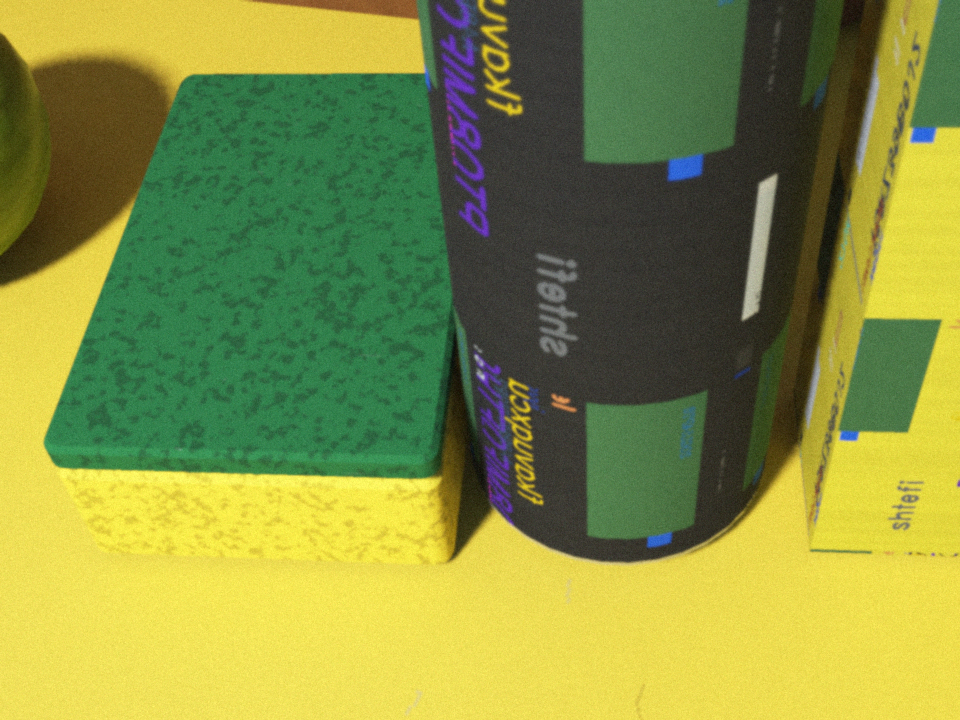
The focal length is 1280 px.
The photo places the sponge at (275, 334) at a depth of twenty-two centimetres.
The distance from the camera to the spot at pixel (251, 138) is twenty-five centimetres.
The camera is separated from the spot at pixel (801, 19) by fourteen centimetres.
